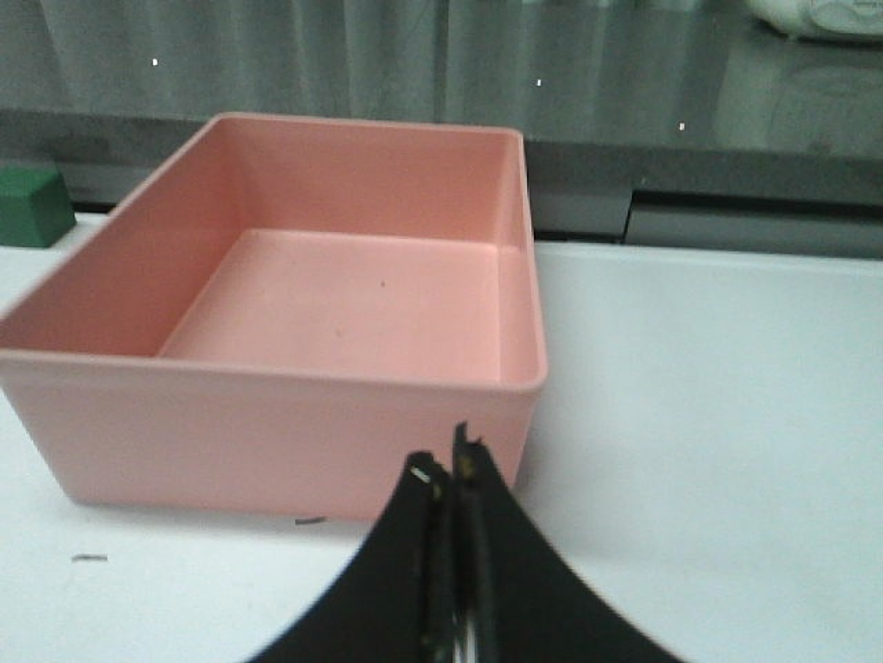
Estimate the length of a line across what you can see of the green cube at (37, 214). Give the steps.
Real span ≈ 6.4 cm
Opposite edges: (37, 169), (37, 246)
Apparent span = 246 - 169 = 77 px
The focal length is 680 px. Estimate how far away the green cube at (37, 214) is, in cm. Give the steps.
Depth = focal length × real span / apparent span = 680 × 6.4 / 77 = 56.5 cm
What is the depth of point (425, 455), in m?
0.12
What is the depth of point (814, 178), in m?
0.54
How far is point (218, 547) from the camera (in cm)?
32.3
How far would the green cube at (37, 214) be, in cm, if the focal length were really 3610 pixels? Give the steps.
Depth = focal length × real span / apparent span = 3610 × 6.4 / 77 = 300.1 cm
